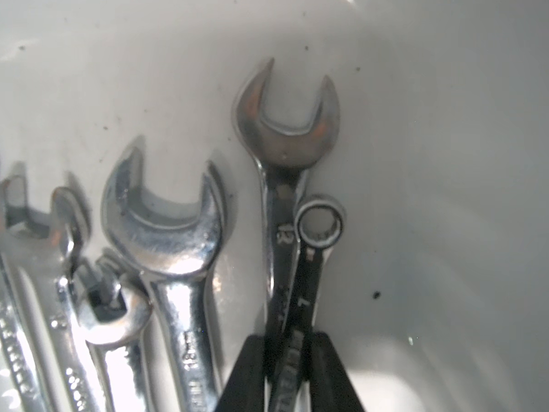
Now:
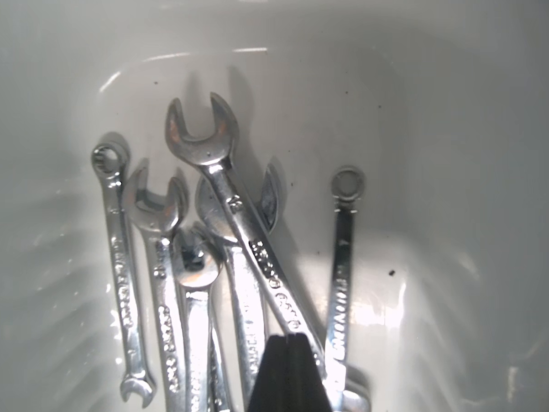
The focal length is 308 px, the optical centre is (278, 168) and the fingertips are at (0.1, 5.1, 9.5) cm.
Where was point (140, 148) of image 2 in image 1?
[11, 148]
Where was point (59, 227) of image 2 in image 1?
out of view
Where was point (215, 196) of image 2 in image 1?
[130, 211]
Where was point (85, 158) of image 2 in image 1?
out of view
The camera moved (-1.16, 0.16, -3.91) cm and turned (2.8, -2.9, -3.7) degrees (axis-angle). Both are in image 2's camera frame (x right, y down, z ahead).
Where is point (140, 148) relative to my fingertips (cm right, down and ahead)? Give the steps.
Match in image 1: (11, 148)
Lens distortion: small
With the camera's turn undone = (11, 148) rotated by (-2.8, 2.9, 3.7) degrees = (39, 148)
Shift in x = 39 - 140 = -101 px
Pixels from centre = 39 - 278 = -239 px
Depth = (focal length * move right - pixels from centre * move ahead) / shift = (308 * (-1.16) - (-239) * (-3.91)) / (-101) = (-357.28 - 934.49) / (-101) = -1291.77 / (-101) = 12.8 cm
Right of the camera = (x - centre x) * depth / focal length = (140 - 278) * 12.8 / 308 = -5.7 cm
Down from the camera = (y - centre y) * depth / focal length = (148 - 168) * 12.8 / 308 = -0.8 cm
From the fingertips = (right, down, depth) - fingertips = (-5.7, -0.8, 12.8) - (0.1, 5.1, 9.5) = (-5.8, -5.9, 3.3) cm
Between the fingers? no
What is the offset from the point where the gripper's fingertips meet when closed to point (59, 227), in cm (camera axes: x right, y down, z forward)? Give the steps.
Match in image 1: out of view, so can't triangulate
Depth ≈ 12.1 cm
Right of the camera ≈ -8.6 cm
Down from the camera ≈ 2.1 cm
From the fingertips = (right, down, depth) - fingertips = (-8.6, 2.1, 12.1) - (0.1, 5.1, 9.5) = (-8.7, -3.0, 2.6) cm
Between the fingers? no
